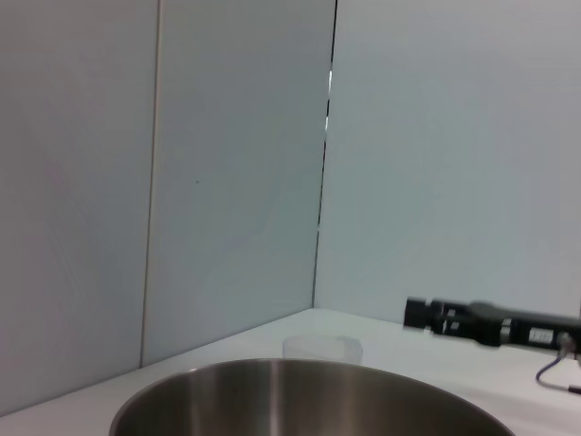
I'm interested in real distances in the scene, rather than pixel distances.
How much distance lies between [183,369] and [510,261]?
490mm

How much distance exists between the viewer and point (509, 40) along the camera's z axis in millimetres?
823

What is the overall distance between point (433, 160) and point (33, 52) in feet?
1.937

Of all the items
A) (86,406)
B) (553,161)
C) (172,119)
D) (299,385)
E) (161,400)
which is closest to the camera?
(161,400)

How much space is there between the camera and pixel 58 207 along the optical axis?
514 millimetres

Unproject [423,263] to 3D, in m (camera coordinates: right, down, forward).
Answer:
(0.205, 0.070, 0.898)

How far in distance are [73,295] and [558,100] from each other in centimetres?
66.4

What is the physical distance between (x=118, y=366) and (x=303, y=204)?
41.8cm

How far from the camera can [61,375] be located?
0.536 m

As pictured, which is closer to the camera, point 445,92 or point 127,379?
point 127,379

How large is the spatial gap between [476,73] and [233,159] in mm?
382

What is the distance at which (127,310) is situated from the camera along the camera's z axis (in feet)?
1.970

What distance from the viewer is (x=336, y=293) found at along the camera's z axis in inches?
38.16

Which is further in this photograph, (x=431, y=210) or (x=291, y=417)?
(x=431, y=210)

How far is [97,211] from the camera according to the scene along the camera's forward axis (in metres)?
0.553

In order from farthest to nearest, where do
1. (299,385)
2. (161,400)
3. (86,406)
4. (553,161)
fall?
(553,161) > (86,406) > (299,385) > (161,400)

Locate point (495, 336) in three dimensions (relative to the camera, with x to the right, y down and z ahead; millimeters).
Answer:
(191, 111, 545)

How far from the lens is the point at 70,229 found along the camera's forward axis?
0.528 m

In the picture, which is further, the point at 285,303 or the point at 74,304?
the point at 285,303

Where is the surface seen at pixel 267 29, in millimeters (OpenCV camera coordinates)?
(-31, -253, 780)

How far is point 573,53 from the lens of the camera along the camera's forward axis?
786 millimetres

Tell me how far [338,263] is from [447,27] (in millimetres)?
401

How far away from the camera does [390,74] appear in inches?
35.72
